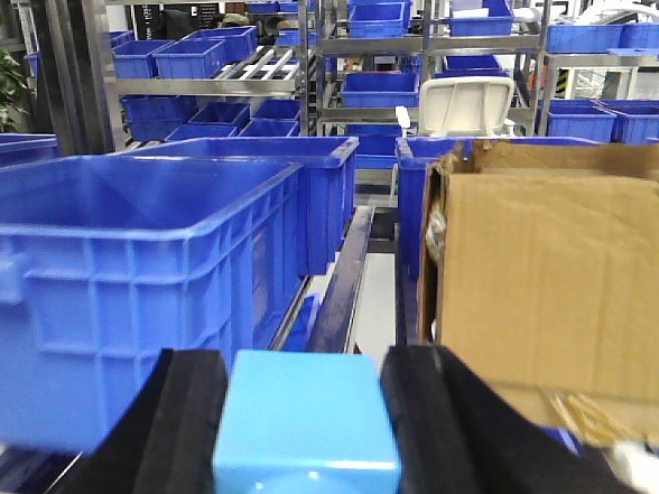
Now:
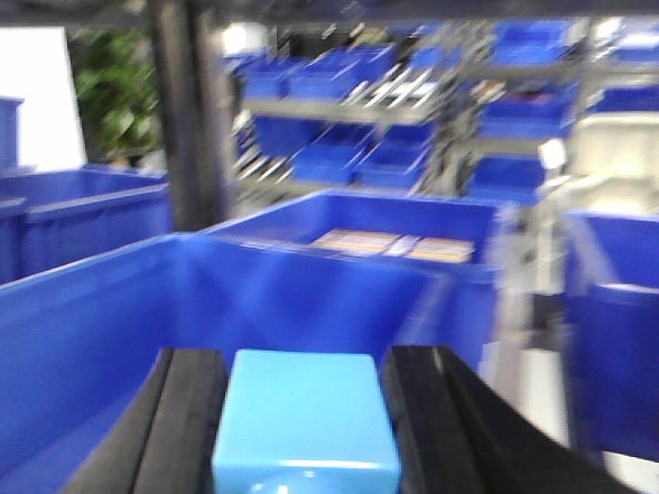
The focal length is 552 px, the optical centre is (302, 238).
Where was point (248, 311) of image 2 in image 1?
[149, 215]
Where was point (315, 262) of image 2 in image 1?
[201, 167]
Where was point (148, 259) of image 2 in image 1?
[58, 173]
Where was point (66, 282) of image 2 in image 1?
out of view
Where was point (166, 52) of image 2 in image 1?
[47, 7]
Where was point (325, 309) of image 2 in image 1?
[213, 204]
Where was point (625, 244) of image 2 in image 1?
hidden
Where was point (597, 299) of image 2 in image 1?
[408, 172]
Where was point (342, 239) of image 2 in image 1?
hidden
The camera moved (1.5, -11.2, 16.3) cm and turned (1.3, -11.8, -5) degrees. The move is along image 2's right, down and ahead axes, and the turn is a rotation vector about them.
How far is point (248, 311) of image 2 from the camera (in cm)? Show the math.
Same point in image 1: (149, 215)
Lens distortion: small
Without the rotation = (149, 215) rotated by (-1.3, 11.8, 5) degrees = (268, 220)
Parallax in y = 220 - 311 = -91 px
Pixels from centre = 220 - 238 = -18 px
Depth = (focal length * move down - pixels from centre * move ahead) / parallax = (552 * (-11.2) - (-18) * 16.3) / (-91) = (-6182.4 - (-293.4)) / (-91) = -5889 / (-91) = 64.7 cm
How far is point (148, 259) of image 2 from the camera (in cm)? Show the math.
Same point in image 1: (58, 173)
Lens distortion: small
Without the rotation = (58, 173) rotated by (-1.3, 11.8, 5) degrees = (190, 175)
Parallax in y = 175 - 259 = -84 px
Pixels from centre = 175 - 238 = -63 px
Depth = (focal length * move down - pixels from centre * move ahead) / parallax = (552 * (-11.2) - (-63) * 16.3) / (-84) = (-6182.4 - (-1026.9)) / (-84) = -5155.5 / (-84) = 61.4 cm
